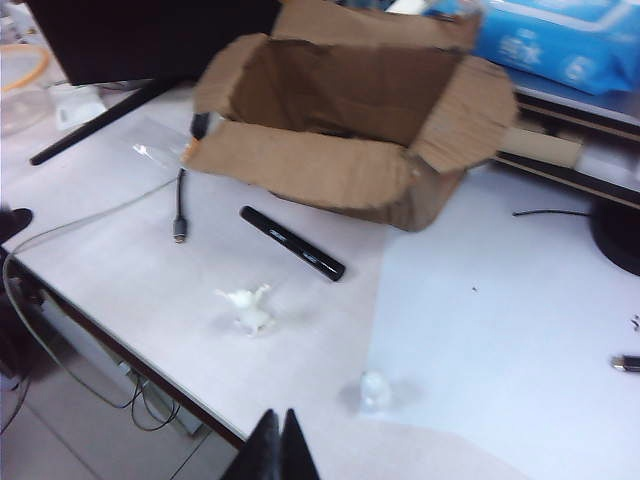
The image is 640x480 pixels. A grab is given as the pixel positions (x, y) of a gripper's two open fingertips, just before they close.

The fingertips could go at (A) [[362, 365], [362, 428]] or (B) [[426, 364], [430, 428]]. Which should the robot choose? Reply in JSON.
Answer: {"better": "A", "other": "misses"}

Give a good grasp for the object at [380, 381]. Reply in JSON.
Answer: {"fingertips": [[373, 370], [377, 423]]}

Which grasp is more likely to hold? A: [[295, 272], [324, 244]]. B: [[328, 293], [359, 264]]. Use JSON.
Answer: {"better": "A", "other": "slips"}

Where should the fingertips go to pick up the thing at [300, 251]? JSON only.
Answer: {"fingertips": [[276, 253], [301, 233]]}

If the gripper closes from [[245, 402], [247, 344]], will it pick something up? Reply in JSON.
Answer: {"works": false, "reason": "misses"}

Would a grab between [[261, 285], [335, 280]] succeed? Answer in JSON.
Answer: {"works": false, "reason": "misses"}

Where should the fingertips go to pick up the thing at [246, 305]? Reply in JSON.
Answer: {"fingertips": [[210, 319], [288, 311]]}

